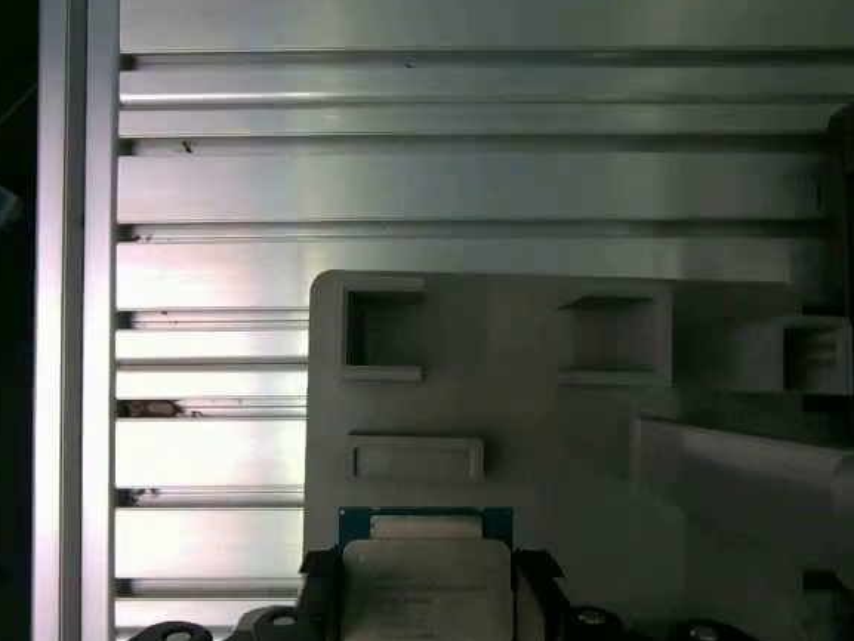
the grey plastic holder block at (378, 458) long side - 55 mm.
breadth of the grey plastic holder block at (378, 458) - 19 mm.
